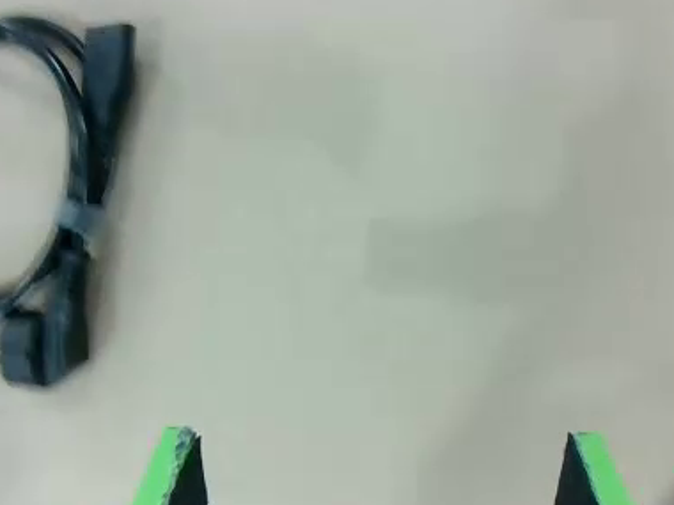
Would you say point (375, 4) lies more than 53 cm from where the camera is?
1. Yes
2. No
2. No
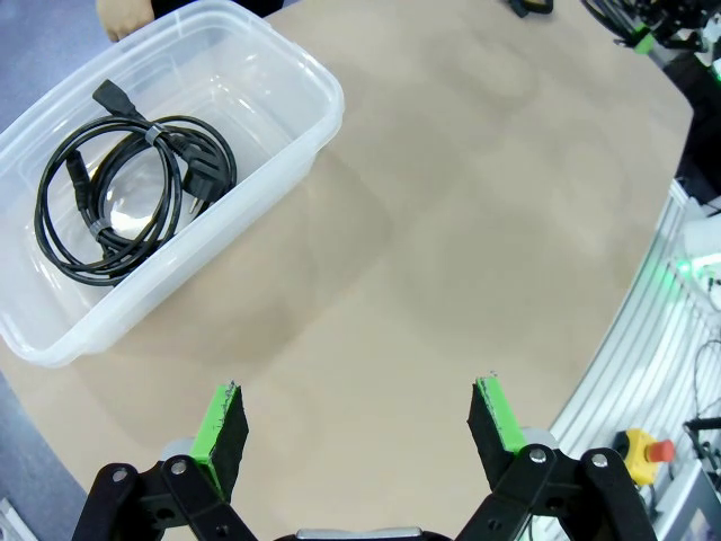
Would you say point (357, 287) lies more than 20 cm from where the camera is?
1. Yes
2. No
1. Yes
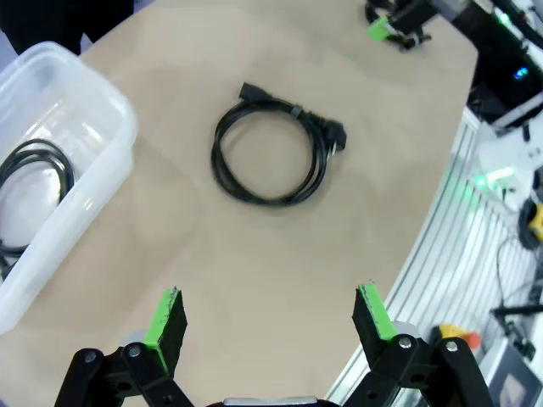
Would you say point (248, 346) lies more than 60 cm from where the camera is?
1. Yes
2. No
2. No
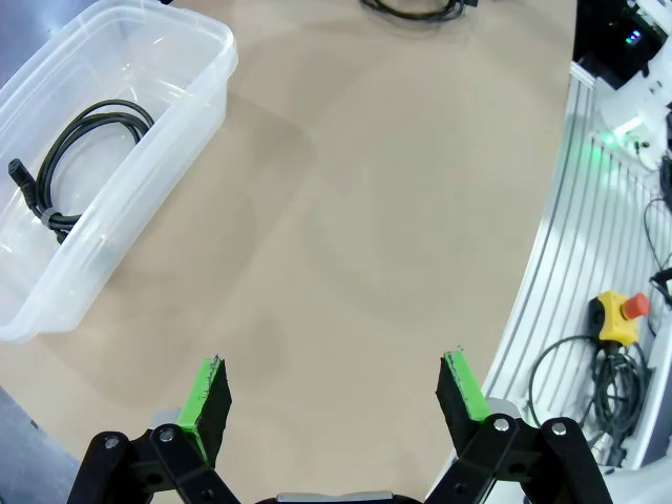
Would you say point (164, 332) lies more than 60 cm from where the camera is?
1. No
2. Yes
1. No
